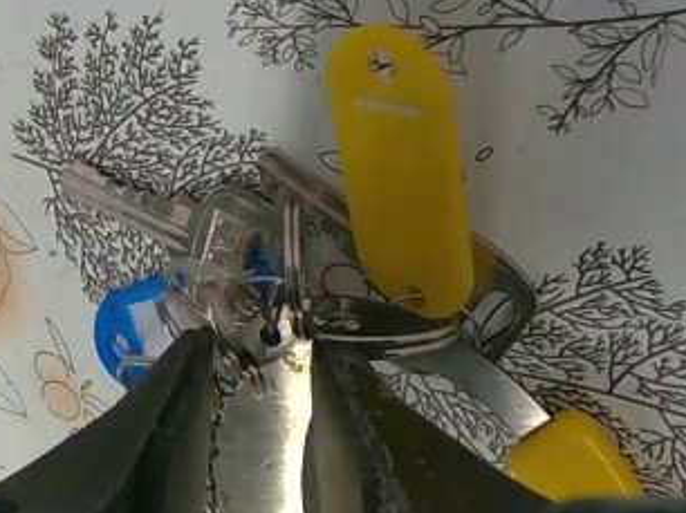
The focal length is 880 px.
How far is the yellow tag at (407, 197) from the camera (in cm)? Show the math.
True size ≈ 4.7 cm
Edge pixels: (383, 27), (424, 313)
Size in pixels = √((424 - 383)² + (313 - 27)²) = 289 px
Distance = focal length × true size / size in pixels = 880 × 4.7 / 289 = 14.3 cm
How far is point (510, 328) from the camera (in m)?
0.145
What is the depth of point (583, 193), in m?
0.132
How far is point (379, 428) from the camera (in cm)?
9.9
